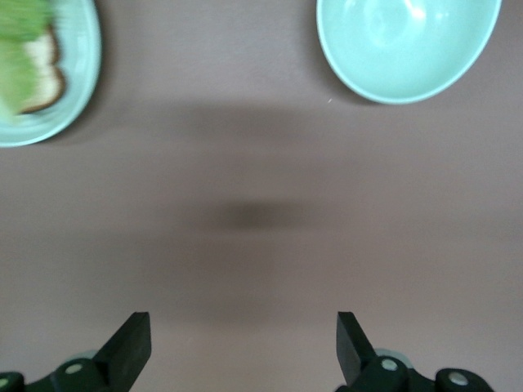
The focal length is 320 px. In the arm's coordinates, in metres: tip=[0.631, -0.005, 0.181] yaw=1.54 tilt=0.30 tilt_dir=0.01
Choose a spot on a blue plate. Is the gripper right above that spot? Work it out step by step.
Blue plate: pixel (77, 26)
Spot straight below the gripper: (251, 192)
Offset right in the picture ≈ -0.144 m
Offset up in the picture ≈ 0.158 m
Picture right, in the arm's axes = (cos(yaw), sin(yaw)) = (cos(1.54), sin(1.54)) = (0.031, 1.000)
Picture up, in the arm's axes = (-sin(yaw), cos(yaw)) = (-1.000, 0.031)
Move = offset right × picture right + offset up × picture up = -0.144 × (0.031, 1.000) + 0.158 × (-1.000, 0.031) = (-0.162, -0.139) m
Goal = tip + move = (0.631, -0.005) + (-0.162, -0.139) = (0.469, -0.144) m
Length of the move = √((-0.162)² + (-0.139)²) = 0.213 m
Lined up (within 0.02 m)? 0.213 ≥ 0.02, so no
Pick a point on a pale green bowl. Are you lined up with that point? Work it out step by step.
Pale green bowl: pixel (396, 51)
Spot straight below the gripper: (251, 192)
Offset right in the picture ≈ 0.133 m
Offset up in the picture ≈ 0.133 m
Picture right, in the arm's axes = (cos(yaw), sin(yaw)) = (cos(1.54), sin(1.54)) = (0.031, 1.000)
Picture up, in the arm's axes = (-sin(yaw), cos(yaw)) = (-1.000, 0.031)
Move = offset right × picture right + offset up × picture up = 0.133 × (0.031, 1.000) + 0.133 × (-1.000, 0.031) = (-0.129, 0.137) m
Goal = tip + move = (0.631, -0.005) + (-0.129, 0.137) = (0.502, 0.132) m
Length of the move = √((-0.129)² + 0.137²) = 0.188 m
Lined up (within 0.02 m)? 0.188 ≥ 0.02, so no
